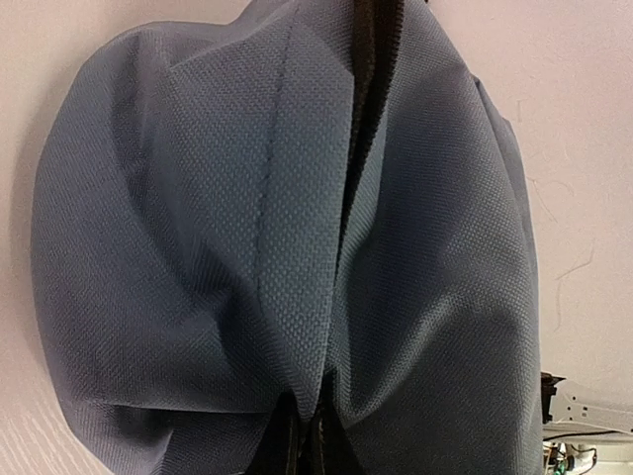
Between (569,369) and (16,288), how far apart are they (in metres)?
0.885

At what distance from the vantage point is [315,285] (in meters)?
0.091

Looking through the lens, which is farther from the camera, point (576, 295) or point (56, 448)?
point (576, 295)

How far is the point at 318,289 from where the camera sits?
9.1 cm

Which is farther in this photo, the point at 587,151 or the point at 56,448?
the point at 587,151

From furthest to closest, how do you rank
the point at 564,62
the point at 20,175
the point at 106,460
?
the point at 564,62, the point at 20,175, the point at 106,460

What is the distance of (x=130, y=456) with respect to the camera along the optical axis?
0.096 meters

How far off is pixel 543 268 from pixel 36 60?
2.599 feet

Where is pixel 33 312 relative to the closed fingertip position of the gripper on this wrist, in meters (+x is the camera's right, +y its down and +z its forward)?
(-0.127, -0.015, 0.023)

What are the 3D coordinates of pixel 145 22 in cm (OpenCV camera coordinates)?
(-10.1, -12.9, 16.4)

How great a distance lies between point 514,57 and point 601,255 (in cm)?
42.9

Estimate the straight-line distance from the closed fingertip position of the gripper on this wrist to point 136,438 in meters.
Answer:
0.067

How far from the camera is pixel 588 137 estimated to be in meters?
0.465

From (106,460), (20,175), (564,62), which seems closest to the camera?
(106,460)

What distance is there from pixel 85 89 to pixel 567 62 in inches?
28.89

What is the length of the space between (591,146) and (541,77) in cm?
16.6

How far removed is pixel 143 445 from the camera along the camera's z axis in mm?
96

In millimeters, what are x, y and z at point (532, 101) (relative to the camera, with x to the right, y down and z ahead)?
(442, -256, 528)

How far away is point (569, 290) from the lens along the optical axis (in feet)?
1.776

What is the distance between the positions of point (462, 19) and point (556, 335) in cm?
71.6

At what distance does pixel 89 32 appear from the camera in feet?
0.457

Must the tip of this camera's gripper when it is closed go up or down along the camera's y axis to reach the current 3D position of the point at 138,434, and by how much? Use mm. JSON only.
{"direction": "down", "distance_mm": 22}

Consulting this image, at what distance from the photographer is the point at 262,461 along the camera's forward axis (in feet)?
0.190

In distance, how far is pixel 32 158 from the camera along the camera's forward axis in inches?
4.75

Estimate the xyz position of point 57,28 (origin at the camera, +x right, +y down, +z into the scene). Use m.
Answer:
(-0.137, -0.111, 0.126)

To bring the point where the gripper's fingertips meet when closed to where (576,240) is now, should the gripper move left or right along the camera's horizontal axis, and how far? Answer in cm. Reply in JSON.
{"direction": "right", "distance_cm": 52.7}
